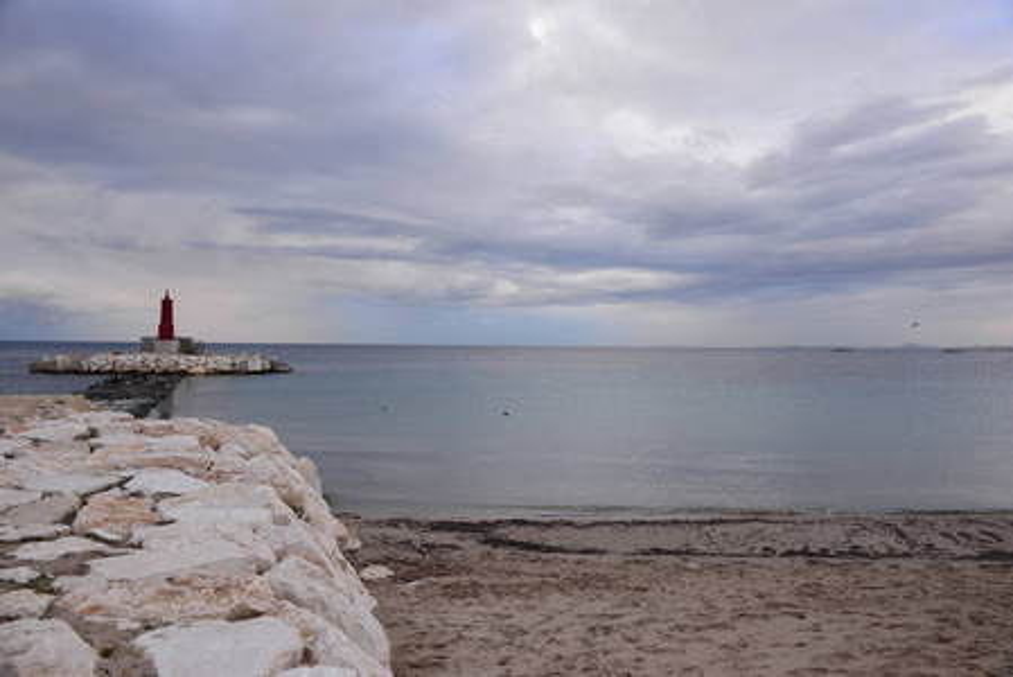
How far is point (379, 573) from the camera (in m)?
7.38
